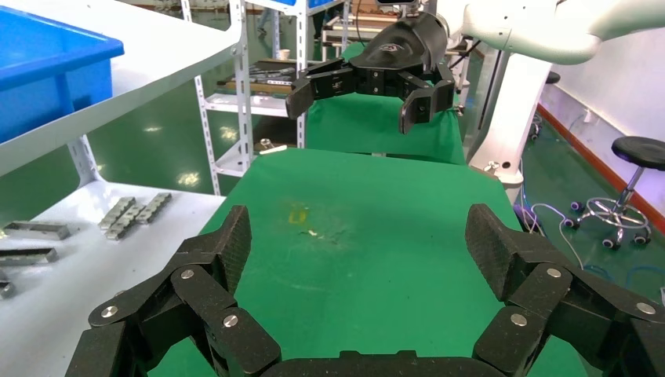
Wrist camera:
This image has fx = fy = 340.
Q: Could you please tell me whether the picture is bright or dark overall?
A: Bright and evenly lit.
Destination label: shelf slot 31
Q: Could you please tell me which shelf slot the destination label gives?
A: The destination label gives shelf slot 31.
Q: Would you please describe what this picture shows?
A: It shows a view between black gripper fingers of a green-covered surface, with another black gripper on a white robot arm, white shelves holding metal parts and a blue bin, and a black stool in a workshop-like room.
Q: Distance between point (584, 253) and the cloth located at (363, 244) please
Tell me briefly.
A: Looks like 186.9 centimeters.
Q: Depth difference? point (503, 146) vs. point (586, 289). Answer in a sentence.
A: Point (503, 146) is 162.3 centimeters farther back.
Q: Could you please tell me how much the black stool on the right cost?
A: I'm sorry, but I can't tell the stool's price from a photo.
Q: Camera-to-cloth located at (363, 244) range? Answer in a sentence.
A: The camera is 58.6 centimeters from the cloth located at (363, 244).
